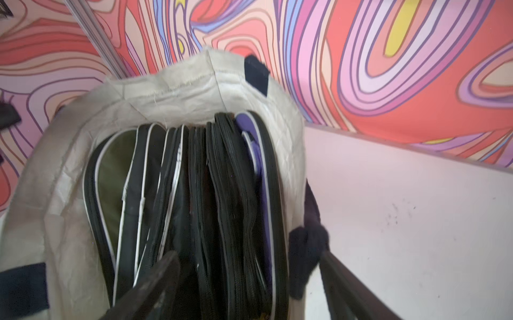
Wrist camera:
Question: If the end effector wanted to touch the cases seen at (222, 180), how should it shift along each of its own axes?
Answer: Left: 0.035 m; down: 0.039 m; forward: 0.135 m.

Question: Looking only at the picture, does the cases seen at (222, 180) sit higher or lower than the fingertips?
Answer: Higher.

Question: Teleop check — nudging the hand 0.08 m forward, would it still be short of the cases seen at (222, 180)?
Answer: Yep.

